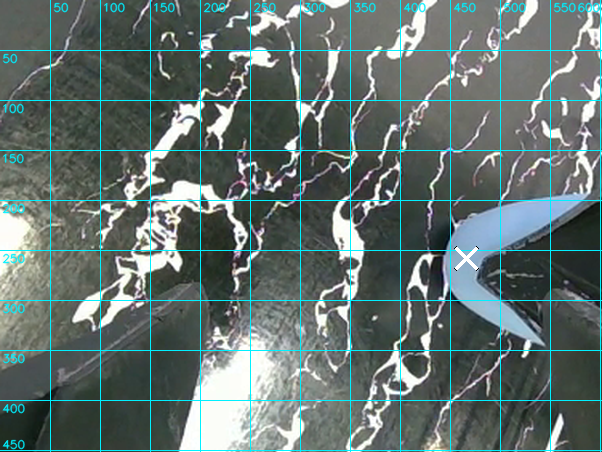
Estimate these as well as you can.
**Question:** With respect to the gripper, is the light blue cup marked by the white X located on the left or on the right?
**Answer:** right

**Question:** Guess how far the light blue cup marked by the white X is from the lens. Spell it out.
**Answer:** twelve inches

